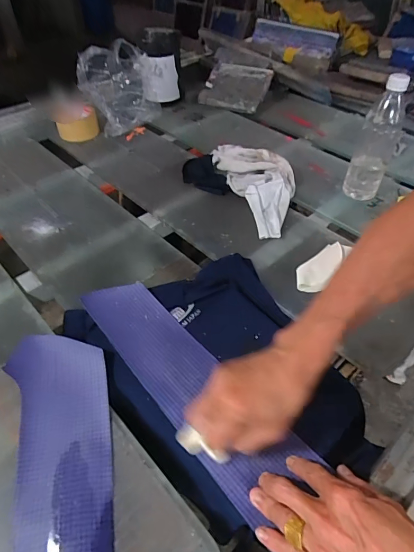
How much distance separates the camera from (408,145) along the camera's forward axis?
771 mm

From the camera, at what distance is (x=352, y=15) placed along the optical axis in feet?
3.63

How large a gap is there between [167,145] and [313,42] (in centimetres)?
55.8

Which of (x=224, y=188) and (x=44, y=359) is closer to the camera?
(x=44, y=359)

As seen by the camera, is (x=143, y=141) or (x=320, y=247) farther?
(x=143, y=141)

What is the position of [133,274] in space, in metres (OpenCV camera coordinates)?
(-0.110, -0.002, 0.541)

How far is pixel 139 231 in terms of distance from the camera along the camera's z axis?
0.62 meters

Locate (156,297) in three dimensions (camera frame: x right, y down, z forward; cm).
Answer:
(-7.0, 3.0, 49.9)

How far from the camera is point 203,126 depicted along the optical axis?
87.9 centimetres

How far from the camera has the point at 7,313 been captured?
490 millimetres

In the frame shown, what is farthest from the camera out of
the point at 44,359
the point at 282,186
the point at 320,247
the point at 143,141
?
the point at 143,141

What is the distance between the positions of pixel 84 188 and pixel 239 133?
0.39 metres

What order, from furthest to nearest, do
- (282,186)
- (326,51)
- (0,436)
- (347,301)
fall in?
(326,51) > (282,186) > (0,436) > (347,301)

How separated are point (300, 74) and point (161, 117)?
1.312 ft

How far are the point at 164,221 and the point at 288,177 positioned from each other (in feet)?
0.80

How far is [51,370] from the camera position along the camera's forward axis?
1.402 ft

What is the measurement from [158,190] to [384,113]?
403 mm

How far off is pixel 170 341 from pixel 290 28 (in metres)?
1.05

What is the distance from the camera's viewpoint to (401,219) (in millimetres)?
347

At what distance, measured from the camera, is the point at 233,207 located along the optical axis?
661mm

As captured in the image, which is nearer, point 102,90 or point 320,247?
point 320,247

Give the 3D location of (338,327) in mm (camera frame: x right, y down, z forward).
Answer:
(121, 47, 332)

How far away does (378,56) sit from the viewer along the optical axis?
3.551 ft
